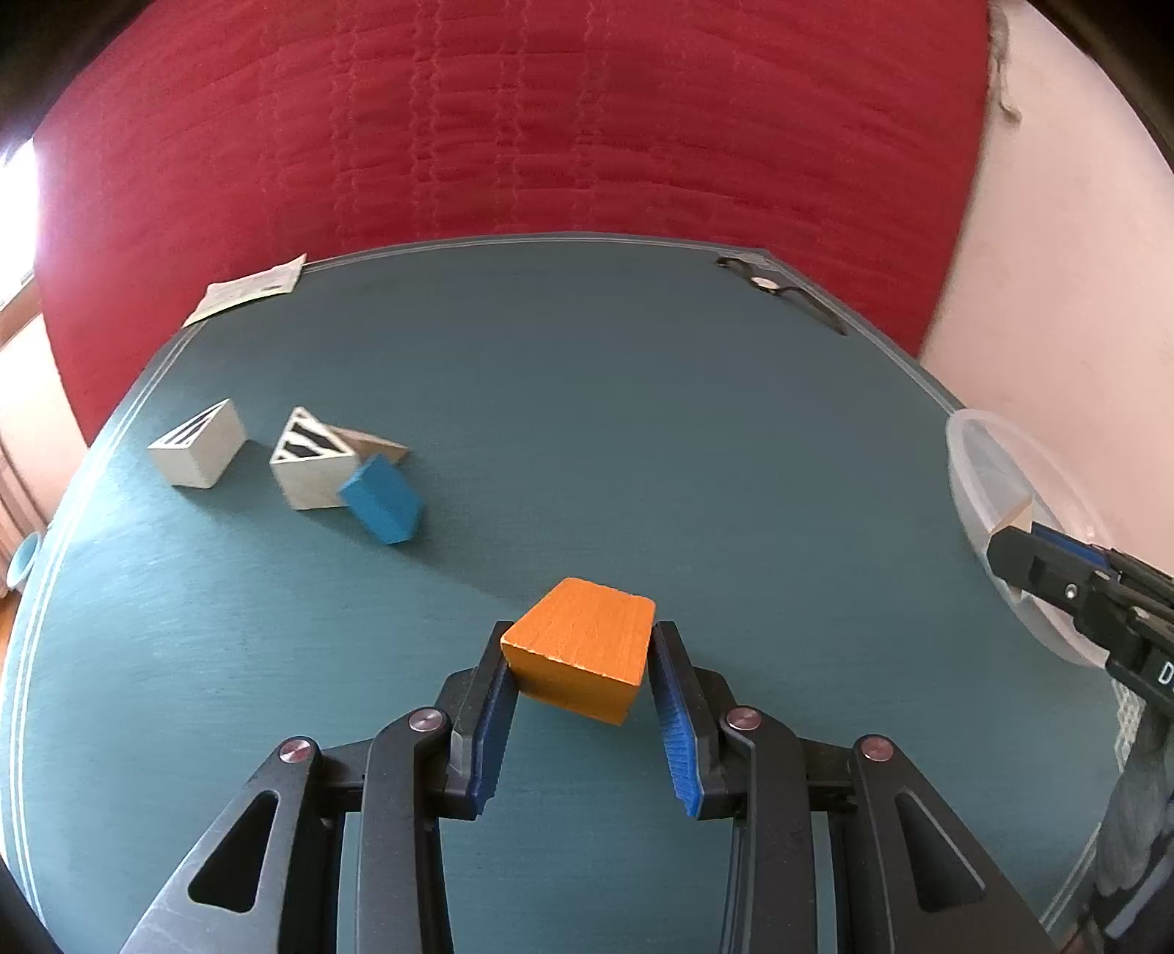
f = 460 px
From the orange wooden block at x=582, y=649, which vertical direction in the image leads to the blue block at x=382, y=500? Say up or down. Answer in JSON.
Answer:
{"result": "up"}
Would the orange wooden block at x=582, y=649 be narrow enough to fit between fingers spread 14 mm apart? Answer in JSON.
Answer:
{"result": false}
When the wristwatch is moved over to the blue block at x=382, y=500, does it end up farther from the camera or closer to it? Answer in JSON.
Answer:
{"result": "closer"}
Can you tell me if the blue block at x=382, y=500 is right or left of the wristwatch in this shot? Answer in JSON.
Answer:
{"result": "left"}
